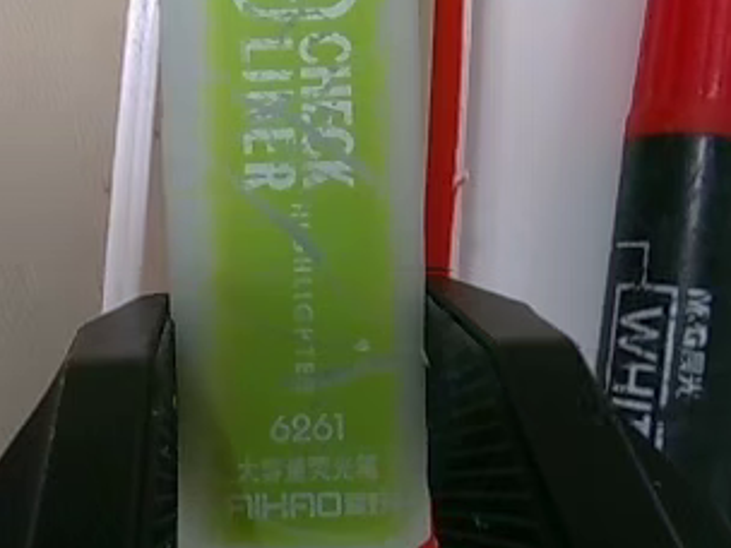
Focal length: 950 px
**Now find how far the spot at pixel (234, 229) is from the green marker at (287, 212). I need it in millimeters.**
5 mm

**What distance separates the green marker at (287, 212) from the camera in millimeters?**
85 mm

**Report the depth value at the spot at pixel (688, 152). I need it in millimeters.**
131 mm

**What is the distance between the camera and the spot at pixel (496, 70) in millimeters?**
137 mm

